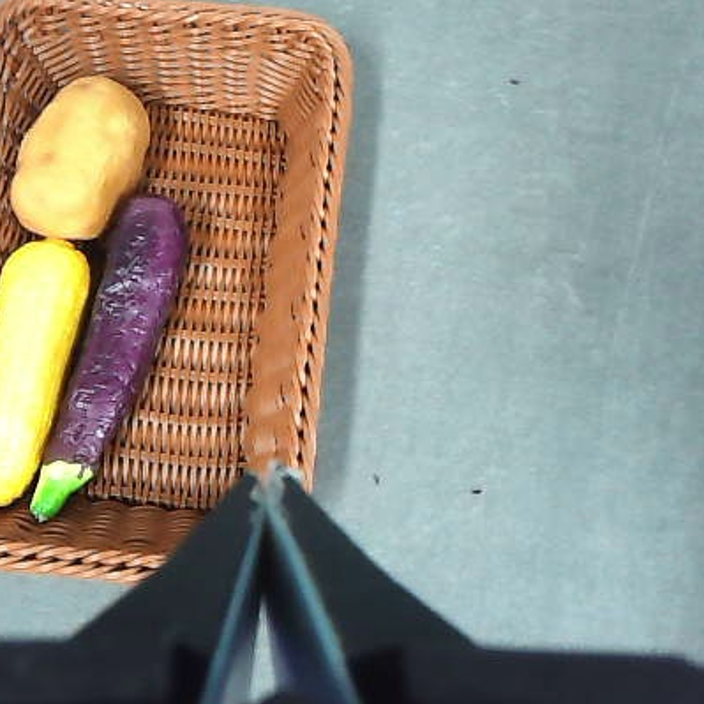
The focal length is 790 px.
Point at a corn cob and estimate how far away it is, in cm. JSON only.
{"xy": [29, 371], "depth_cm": 37.9}
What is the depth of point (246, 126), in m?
0.464
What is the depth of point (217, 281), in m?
0.439
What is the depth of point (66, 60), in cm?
43.7
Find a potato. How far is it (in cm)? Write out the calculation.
Position in the image: (80, 156)
Edges: (28, 228), (132, 92)
Size in pixels = √((132 − 28)² + (228 − 92)²) = 171 px
Real size ≈ 8.9 cm
Depth = focal length × real size / size in pixels = 790 × 8.9 / 171 = 41.1 cm
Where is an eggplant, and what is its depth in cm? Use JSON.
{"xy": [119, 330], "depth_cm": 39.0}
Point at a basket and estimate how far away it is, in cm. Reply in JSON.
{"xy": [299, 253], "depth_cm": 40.5}
